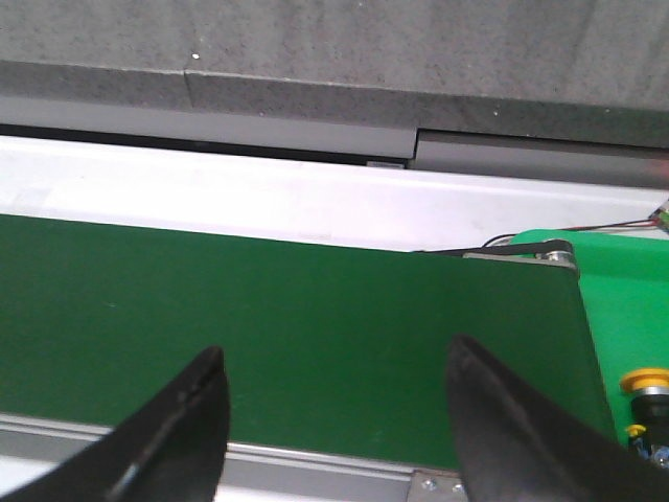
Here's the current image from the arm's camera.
The surface at column 501, row 68 and the surface at column 471, row 457: distance?

Just about 457 millimeters.

How far is the surface at column 32, row 452 located from the surface at column 602, row 417?

Somewhere around 354 millimeters.

What's the camera depth reading for the surface at column 471, row 457?

I'd say 101 millimeters.

At what distance from the camera does the surface at column 32, row 452 appear?

Somewhere near 338 millimeters.

